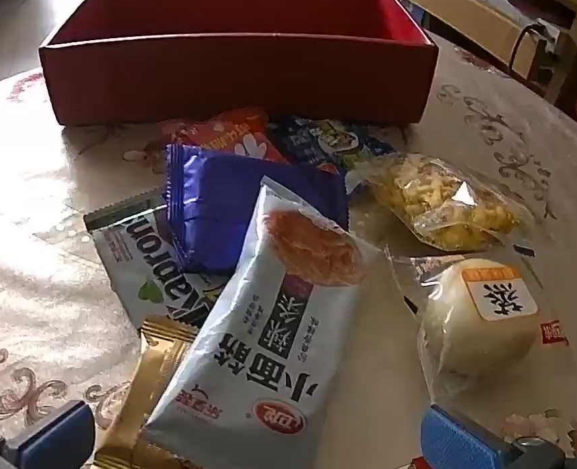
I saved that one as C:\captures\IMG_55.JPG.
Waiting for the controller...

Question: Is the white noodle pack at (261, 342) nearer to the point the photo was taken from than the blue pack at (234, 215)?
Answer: Yes

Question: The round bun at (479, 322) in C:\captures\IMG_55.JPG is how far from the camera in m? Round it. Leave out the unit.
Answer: 0.21

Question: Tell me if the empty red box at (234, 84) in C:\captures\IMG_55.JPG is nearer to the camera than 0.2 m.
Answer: No

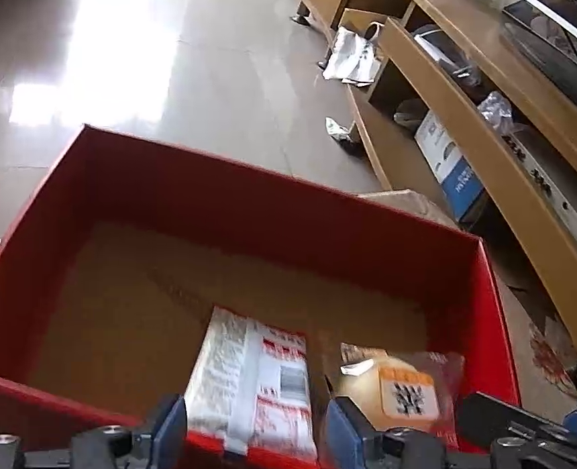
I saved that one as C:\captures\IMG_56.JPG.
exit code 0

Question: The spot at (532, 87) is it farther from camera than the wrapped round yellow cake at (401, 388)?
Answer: Yes

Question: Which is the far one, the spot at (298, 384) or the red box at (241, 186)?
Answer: red box at (241, 186)

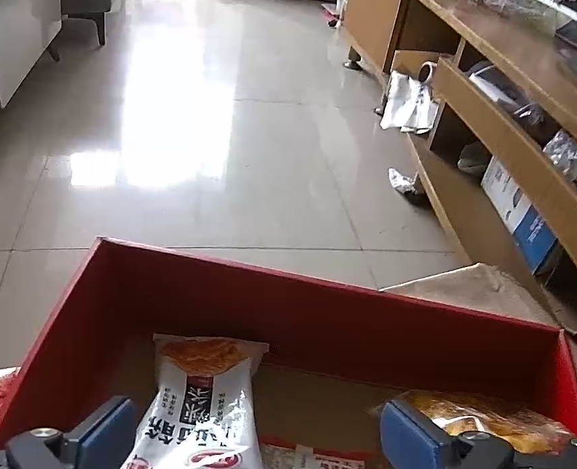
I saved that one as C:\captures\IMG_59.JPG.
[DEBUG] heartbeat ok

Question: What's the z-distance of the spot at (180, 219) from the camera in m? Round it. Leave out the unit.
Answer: 0.84

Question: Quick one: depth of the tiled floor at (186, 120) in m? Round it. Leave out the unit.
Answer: 1.13

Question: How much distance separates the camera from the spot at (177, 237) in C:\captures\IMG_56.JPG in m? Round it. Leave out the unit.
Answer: 0.33

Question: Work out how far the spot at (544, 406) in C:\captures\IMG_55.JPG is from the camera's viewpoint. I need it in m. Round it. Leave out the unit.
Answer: 0.22

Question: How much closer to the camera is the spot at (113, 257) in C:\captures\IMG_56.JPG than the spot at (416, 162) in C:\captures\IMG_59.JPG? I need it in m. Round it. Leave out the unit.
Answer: 0.57

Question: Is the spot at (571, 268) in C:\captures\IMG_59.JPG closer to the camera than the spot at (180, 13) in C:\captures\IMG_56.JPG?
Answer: Yes

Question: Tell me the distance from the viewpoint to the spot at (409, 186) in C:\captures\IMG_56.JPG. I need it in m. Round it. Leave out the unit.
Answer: 0.79

